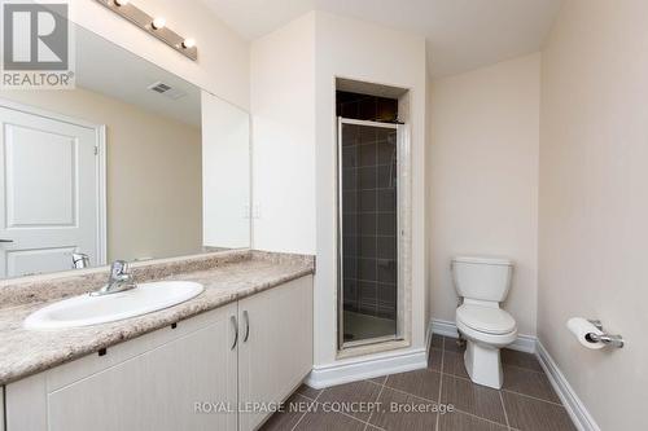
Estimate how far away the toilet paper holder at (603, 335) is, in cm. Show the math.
Edge pixels: (585, 334), (624, 342)
Actual span ≈ 16.3 cm
Span in the image = √((624 − 585)² + (342 − 334)²) = 40 px
Focal length ≈ 270 px
Depth = focal length × actual span / span in the image = 270 × 16.3 / 40 = 110.0 cm
